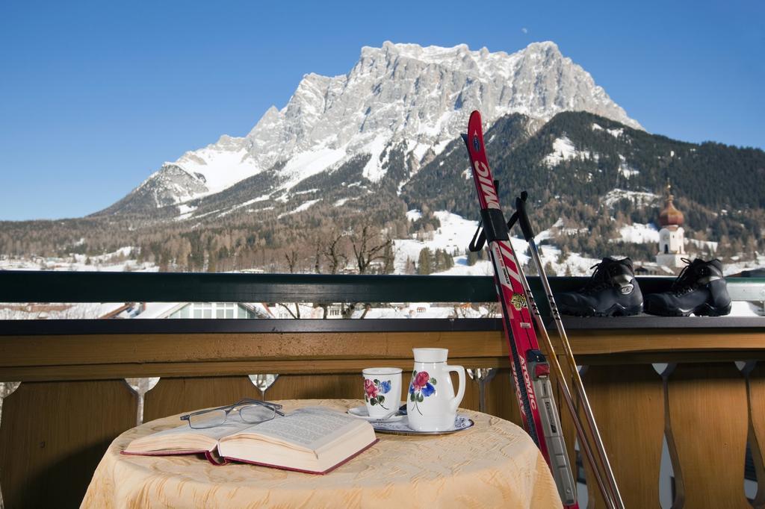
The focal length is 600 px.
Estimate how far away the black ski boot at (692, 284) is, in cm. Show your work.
Edge pixels: (644, 299), (731, 299)
Real size ~ 23.0 cm
Apparent size = 731 - 644 = 87 px
Distance from the camera = focal length * real size / apparent size = 600 * 23.0 / 87 = 158.6 cm
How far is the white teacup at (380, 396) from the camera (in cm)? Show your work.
Edge pixels: (382, 367), (382, 419)
Real size ~ 7.7 cm
Apparent size = 419 - 367 = 52 px
Distance from the camera = focal length * real size / apparent size = 600 * 7.7 / 52 = 88.8 cm
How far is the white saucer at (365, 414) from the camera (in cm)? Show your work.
Edge pixels: (347, 411), (405, 417)
Real size ~ 9.0 cm
Apparent size = sqrt((405 - 347)**2 + (417 - 411)**2) = 58 px
Distance from the camera = focal length * real size / apparent size = 600 * 9.0 / 58 = 93.1 cm
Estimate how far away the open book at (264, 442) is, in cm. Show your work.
Edge pixels: (149, 434), (370, 445)
Real size ~ 25.1 cm
Apparent size = sqrt((370 - 149)**2 + (445 - 434)**2) = 221 px
Distance from the camera = focal length * real size / apparent size = 600 * 25.1 / 221 = 68.1 cm
